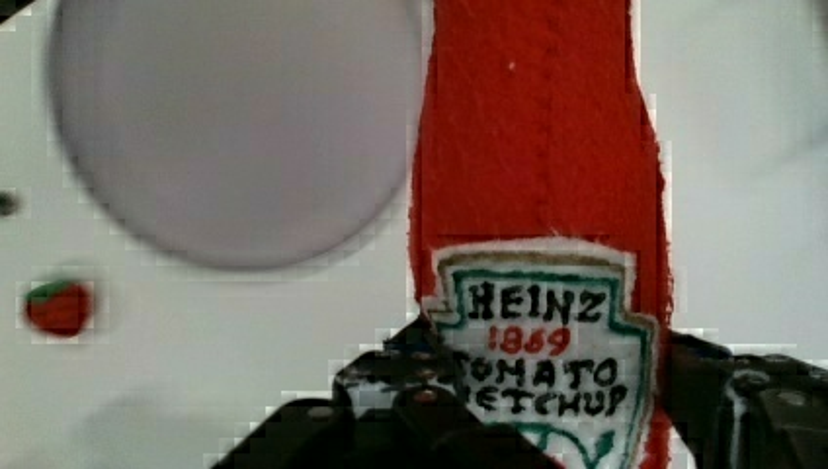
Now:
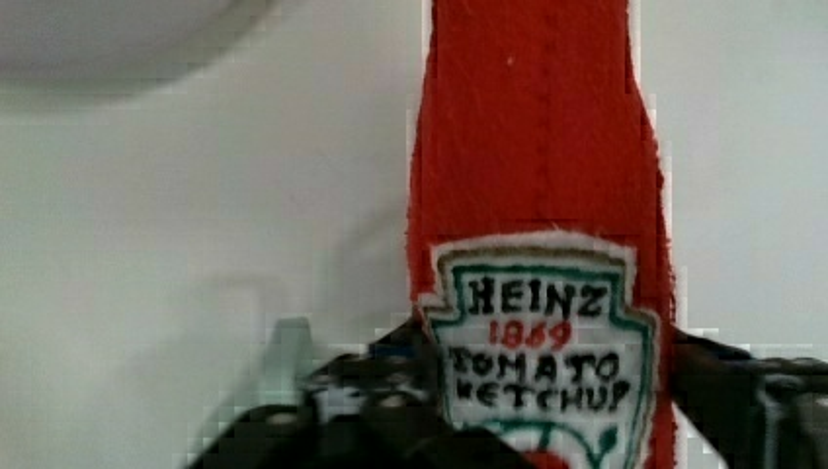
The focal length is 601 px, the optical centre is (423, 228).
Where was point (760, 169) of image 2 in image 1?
hidden
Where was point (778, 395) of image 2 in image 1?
on the gripper
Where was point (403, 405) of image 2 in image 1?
on the gripper
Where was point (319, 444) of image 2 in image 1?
on the gripper
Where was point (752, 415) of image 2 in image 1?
on the gripper
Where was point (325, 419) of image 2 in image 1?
on the gripper
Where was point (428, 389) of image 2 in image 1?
on the gripper
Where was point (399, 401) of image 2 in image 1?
on the gripper
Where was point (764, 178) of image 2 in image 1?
hidden
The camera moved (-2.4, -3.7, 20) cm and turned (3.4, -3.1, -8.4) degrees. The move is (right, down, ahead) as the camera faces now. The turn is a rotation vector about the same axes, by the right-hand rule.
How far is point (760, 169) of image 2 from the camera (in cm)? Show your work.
In image 1: hidden, so can't triangulate
Depth ≈ 23.9 cm
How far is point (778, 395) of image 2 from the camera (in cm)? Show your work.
In image 1: it moves with the camera, so can't triangulate
Depth ≈ 11.6 cm
